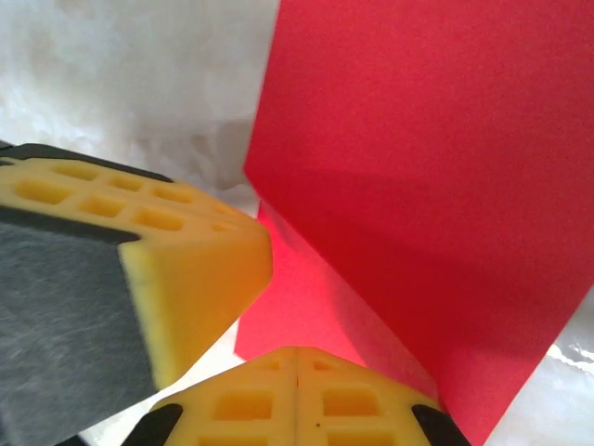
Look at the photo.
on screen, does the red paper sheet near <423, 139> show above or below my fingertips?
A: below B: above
B
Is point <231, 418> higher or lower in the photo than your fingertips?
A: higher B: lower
B
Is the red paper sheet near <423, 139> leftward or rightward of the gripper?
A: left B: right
B
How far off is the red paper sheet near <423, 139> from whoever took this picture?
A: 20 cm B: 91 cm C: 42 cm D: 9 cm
D
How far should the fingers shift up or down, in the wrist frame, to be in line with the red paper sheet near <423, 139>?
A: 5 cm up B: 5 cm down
A
